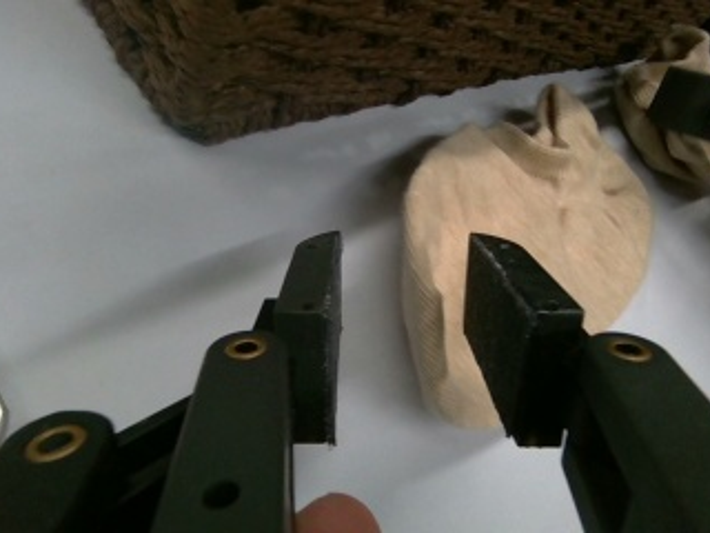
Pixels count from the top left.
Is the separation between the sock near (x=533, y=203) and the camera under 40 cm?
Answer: yes
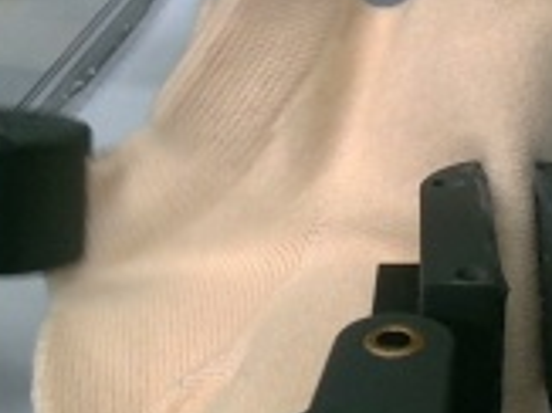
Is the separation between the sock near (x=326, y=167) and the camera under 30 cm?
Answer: yes
